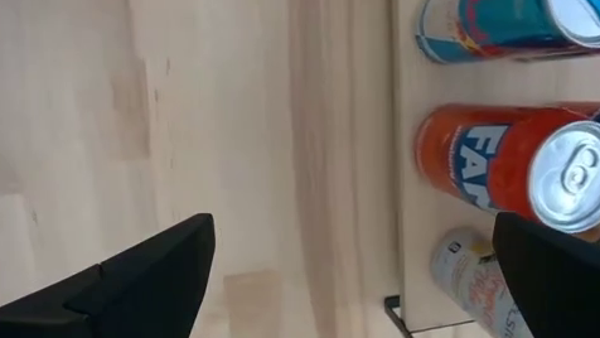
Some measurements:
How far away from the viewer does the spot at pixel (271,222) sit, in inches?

13.6in

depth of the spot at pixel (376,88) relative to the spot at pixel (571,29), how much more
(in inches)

6.8in

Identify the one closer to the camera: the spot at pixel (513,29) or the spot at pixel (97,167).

The spot at pixel (513,29)

